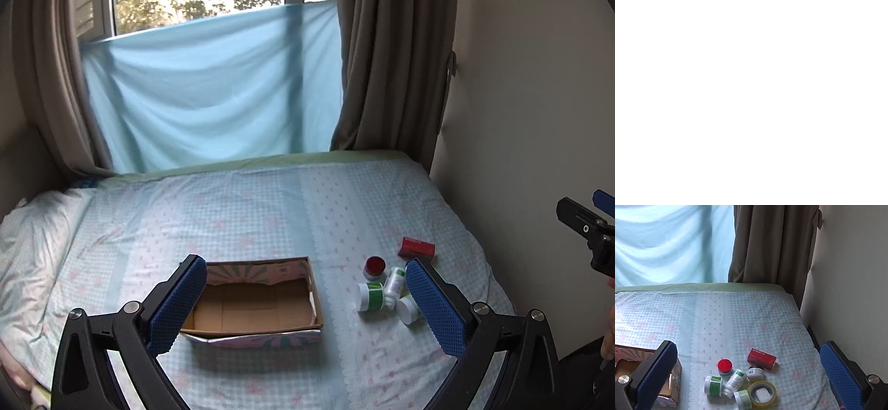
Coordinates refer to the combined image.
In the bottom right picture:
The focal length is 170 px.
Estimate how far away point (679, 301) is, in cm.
85.9
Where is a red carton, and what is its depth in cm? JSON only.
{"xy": [762, 358], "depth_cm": 58.9}
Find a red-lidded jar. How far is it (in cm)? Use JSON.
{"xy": [725, 365], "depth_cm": 56.2}
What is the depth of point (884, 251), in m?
0.431
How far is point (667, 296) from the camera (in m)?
0.883
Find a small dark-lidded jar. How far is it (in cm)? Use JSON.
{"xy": [756, 372], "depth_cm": 53.2}
